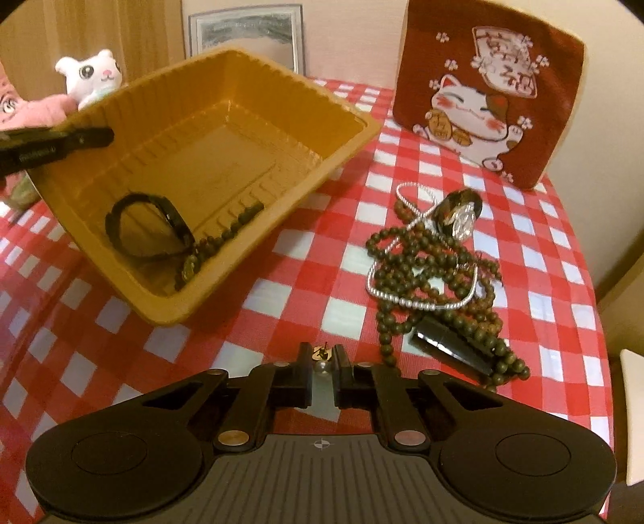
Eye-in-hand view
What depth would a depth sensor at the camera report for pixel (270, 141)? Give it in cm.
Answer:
30.2
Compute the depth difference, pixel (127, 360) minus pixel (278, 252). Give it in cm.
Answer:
-6.6
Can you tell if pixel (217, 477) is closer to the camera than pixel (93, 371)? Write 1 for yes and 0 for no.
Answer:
1
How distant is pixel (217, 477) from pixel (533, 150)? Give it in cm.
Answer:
40.5
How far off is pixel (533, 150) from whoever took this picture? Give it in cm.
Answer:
27.2
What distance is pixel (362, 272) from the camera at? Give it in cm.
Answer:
22.4
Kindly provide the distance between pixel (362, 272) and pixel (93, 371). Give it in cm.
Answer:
21.2
